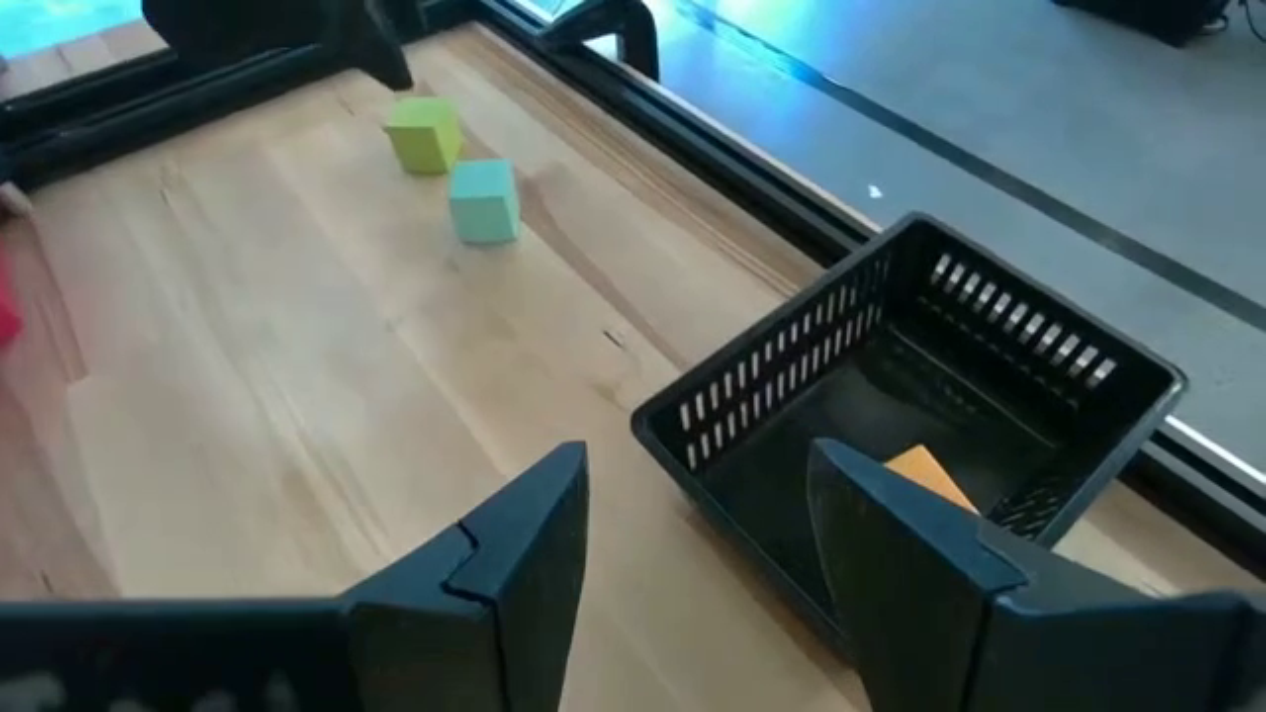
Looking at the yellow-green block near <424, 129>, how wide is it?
4.2 centimeters
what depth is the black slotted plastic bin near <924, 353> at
28.8 centimeters
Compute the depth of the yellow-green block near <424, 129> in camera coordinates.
36.0 centimeters
